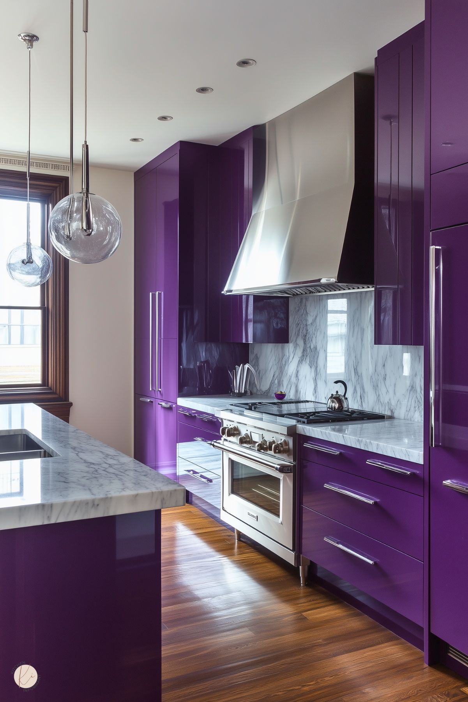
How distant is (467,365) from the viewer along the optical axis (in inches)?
84.0

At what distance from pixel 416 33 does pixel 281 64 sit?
2.43 ft

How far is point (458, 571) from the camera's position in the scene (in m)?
2.15

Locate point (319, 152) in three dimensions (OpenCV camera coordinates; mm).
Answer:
(504, -1165, 3479)

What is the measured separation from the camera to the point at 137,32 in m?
2.82

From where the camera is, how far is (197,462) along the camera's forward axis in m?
4.22

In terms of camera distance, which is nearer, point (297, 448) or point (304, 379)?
point (297, 448)

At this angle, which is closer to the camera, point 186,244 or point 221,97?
point 221,97

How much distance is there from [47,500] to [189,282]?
3.21 meters

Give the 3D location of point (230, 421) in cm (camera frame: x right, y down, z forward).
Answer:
(-2, 44, 367)

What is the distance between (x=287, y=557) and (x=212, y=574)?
16.7 inches

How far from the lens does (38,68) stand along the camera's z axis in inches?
127

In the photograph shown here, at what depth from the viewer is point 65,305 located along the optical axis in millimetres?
5078

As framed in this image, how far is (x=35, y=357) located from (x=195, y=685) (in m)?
3.51

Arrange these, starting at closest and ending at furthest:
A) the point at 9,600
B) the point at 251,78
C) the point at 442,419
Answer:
the point at 9,600, the point at 442,419, the point at 251,78

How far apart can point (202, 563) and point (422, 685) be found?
1469 millimetres

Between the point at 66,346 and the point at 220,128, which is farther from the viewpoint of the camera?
the point at 66,346

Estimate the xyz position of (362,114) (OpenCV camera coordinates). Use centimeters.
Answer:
(71, -129, 324)

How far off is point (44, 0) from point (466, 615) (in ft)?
9.87

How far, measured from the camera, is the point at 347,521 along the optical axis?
2715 millimetres

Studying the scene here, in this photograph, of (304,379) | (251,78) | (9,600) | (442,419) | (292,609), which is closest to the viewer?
(9,600)

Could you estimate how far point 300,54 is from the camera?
3021mm

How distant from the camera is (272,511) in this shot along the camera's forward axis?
3.28m
